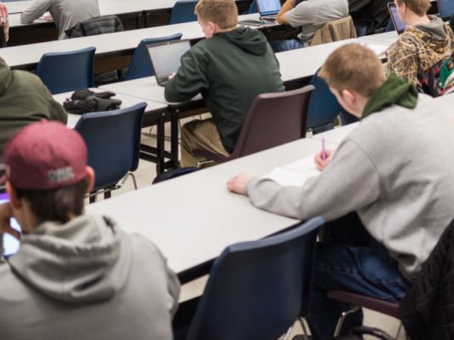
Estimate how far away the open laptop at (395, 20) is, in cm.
632.8
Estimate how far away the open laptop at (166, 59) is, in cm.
471.9
